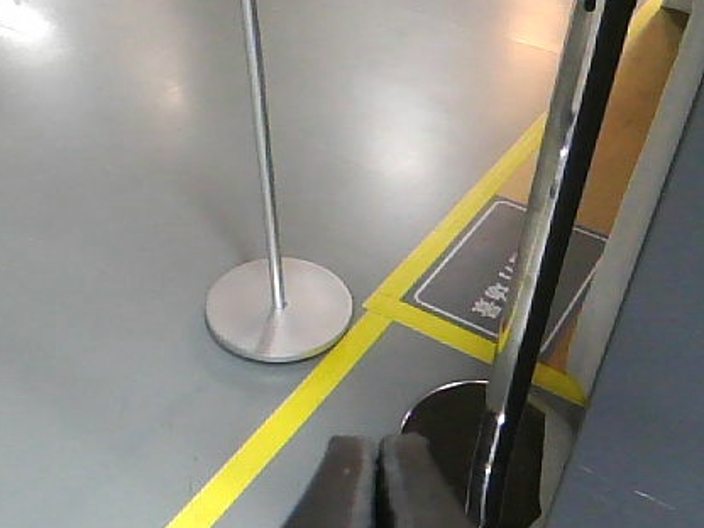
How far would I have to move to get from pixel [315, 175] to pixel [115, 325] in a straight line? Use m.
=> 0.63
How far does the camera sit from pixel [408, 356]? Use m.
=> 1.53
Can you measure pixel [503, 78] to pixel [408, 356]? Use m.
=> 1.16
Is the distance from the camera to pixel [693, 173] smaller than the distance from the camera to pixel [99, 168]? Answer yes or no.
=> yes
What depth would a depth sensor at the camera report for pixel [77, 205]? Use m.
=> 1.89
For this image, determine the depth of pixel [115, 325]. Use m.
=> 1.59
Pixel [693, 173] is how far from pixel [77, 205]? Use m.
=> 1.62
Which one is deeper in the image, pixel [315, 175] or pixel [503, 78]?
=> pixel [503, 78]
